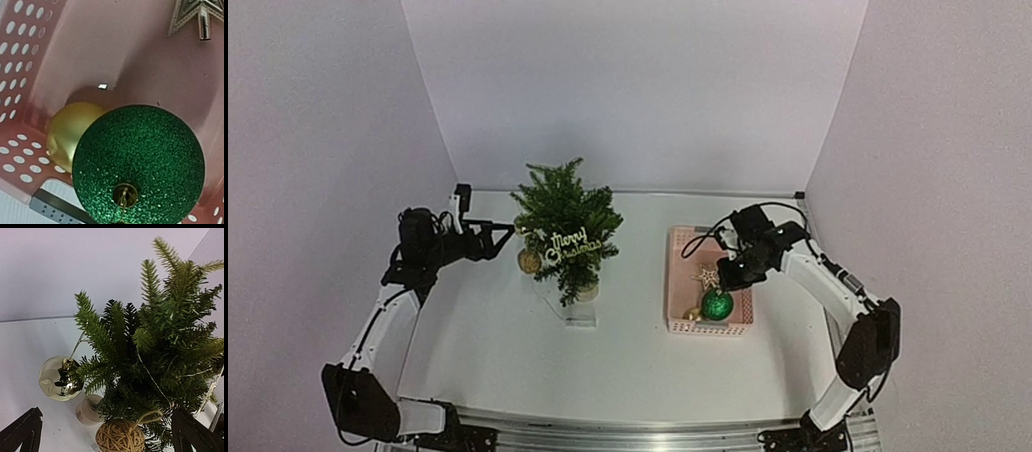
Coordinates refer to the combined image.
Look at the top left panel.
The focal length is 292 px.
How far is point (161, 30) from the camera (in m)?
0.23
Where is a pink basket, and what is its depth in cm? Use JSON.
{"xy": [18, 96], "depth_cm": 23.8}
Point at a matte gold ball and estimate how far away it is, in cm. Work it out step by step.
Pixel: (70, 131)
Edge pixels: (53, 160), (85, 102)
Span in the image = √((85 − 53)² + (160 − 102)²) = 66 px
Physical span ≈ 4.9 cm
Depth = focal length × physical span ÷ span in the image = 292 × 4.9 ÷ 66 = 21.7 cm
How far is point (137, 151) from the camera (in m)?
0.13
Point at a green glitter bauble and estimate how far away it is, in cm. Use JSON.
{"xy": [137, 169], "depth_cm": 13.2}
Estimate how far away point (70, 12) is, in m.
0.24
